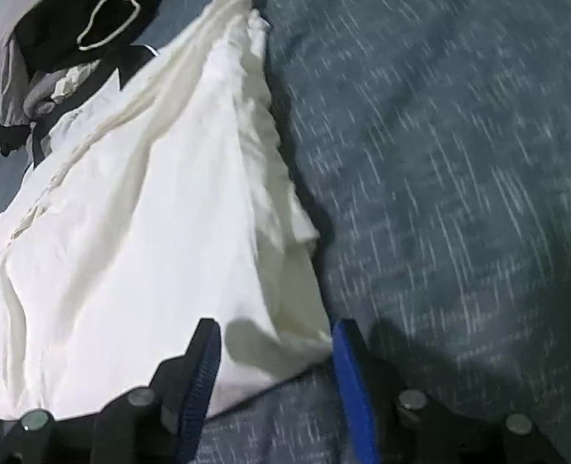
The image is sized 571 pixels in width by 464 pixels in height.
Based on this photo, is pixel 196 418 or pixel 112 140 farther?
pixel 112 140

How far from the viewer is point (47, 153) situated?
39.5 centimetres

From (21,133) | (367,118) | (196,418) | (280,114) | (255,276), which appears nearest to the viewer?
(196,418)

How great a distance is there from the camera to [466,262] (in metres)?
0.127

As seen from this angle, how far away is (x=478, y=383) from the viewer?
0.360 feet

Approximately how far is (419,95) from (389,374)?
5.14 inches

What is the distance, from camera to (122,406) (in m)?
0.072

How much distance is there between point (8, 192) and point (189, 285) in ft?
1.822

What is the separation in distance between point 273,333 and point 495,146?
0.395 ft

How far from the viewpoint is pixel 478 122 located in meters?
0.140

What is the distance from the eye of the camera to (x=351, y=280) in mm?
150

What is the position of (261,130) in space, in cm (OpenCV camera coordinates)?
(-1.3, -5.5, 19.1)

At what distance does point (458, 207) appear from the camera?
0.445 feet

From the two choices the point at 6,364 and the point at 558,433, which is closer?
the point at 558,433

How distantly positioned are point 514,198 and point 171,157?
0.620 feet

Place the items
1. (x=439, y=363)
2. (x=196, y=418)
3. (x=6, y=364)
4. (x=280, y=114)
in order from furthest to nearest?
(x=6, y=364), (x=280, y=114), (x=439, y=363), (x=196, y=418)

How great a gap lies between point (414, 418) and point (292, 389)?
0.082 metres

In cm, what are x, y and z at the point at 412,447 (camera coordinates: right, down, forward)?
(2.8, 4.7, 6.7)

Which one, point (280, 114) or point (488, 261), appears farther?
point (280, 114)

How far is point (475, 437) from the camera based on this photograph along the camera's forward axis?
6.7cm

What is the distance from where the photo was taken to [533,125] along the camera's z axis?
0.125 metres

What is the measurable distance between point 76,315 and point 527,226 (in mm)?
292

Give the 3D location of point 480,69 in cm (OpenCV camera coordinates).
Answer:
(9.5, -7.9, 14.6)
